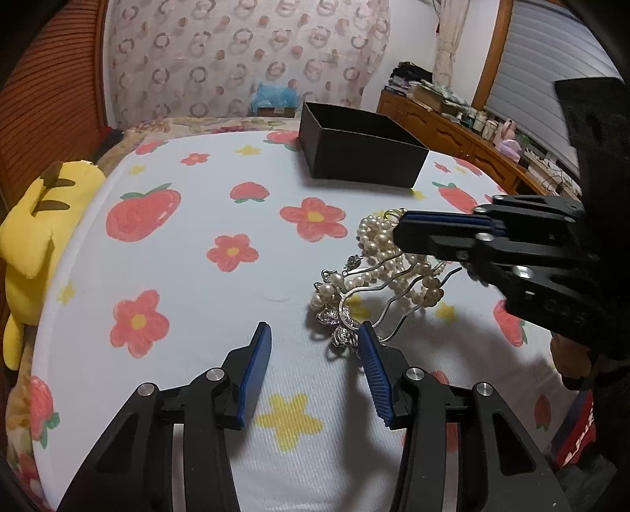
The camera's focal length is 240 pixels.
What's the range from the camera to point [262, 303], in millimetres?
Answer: roughly 142 mm
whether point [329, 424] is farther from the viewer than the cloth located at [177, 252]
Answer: no
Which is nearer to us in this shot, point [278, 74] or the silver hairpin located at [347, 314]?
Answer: the silver hairpin located at [347, 314]
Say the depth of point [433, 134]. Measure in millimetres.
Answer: roughly 1409 mm
